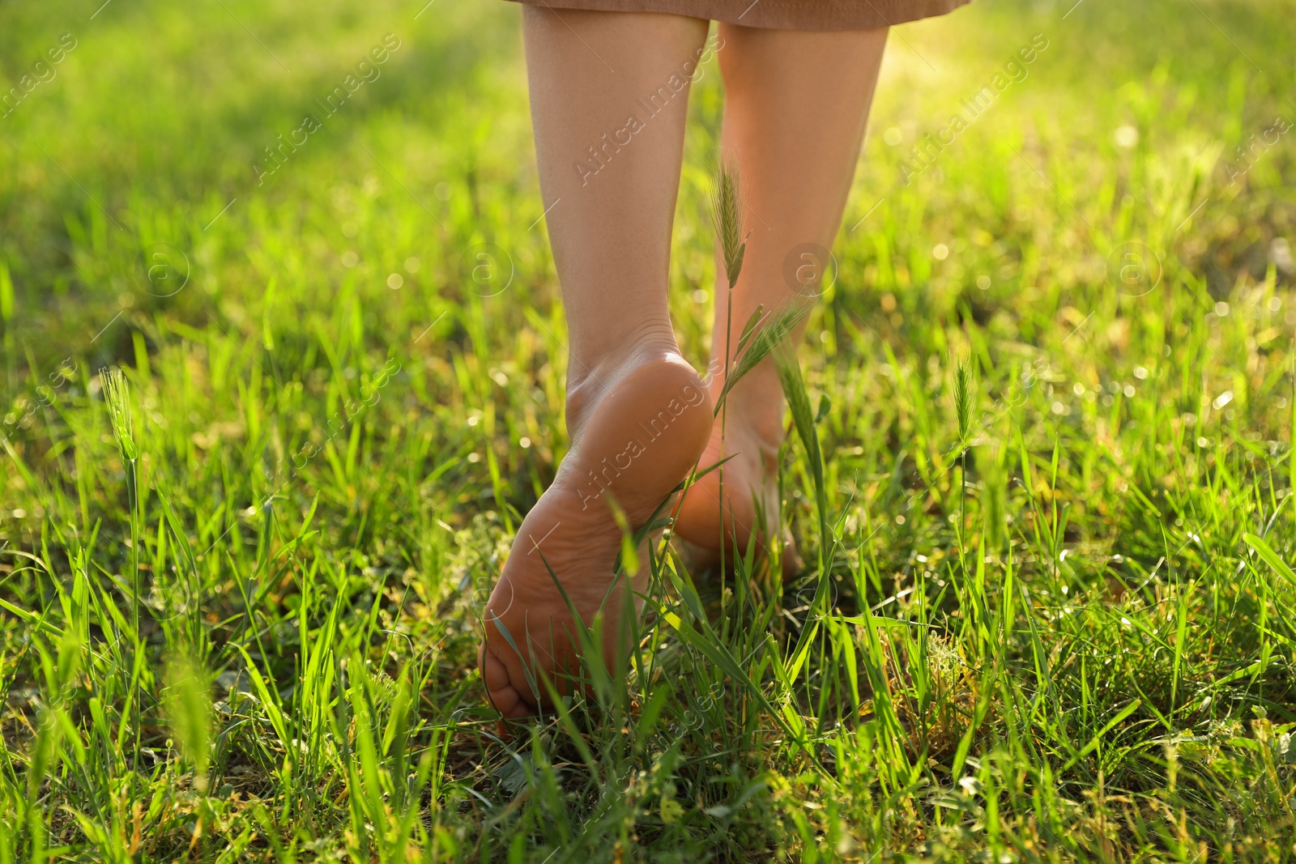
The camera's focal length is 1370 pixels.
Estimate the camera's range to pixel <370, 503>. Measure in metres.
roughly 1.081 m
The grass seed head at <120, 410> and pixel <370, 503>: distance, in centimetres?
roughly 30.7 cm
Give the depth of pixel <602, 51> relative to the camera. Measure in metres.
roughly 0.888 m
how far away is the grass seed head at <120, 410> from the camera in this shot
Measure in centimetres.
roughly 79.4 cm
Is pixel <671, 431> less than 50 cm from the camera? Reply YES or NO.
NO
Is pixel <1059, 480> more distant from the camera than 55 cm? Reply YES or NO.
YES
